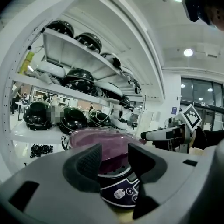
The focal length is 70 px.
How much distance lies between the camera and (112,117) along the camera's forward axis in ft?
3.757

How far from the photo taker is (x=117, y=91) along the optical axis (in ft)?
2.341

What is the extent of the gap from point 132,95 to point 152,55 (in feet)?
3.783

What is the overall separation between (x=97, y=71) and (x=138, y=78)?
2189 mm

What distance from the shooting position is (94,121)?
2.774 ft

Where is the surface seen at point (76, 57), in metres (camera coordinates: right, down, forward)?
(-0.408, -0.613, 0.569)

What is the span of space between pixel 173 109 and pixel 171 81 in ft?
6.163

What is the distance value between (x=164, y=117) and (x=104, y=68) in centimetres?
434.6

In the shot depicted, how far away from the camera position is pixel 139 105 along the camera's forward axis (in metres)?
5.034

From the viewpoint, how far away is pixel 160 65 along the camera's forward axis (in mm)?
3270

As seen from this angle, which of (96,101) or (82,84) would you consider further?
(96,101)

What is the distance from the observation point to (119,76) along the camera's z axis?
79.2cm

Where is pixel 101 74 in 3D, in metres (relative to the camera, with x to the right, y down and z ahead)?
(-0.168, -0.577, 0.934)

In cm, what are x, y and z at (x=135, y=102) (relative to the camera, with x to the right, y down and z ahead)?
(192.4, -82.6, 533.4)

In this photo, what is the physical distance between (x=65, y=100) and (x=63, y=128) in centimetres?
449.8

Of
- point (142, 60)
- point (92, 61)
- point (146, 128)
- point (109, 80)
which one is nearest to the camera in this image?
point (92, 61)

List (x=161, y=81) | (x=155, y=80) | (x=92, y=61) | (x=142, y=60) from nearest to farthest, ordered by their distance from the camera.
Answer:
(x=92, y=61) → (x=142, y=60) → (x=155, y=80) → (x=161, y=81)

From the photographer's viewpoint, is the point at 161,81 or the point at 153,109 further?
the point at 153,109

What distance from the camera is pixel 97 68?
0.771m

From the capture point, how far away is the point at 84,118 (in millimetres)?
736

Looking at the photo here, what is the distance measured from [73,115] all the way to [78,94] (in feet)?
0.831

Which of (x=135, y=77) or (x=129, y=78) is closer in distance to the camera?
(x=129, y=78)

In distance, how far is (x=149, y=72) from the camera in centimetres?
153.8
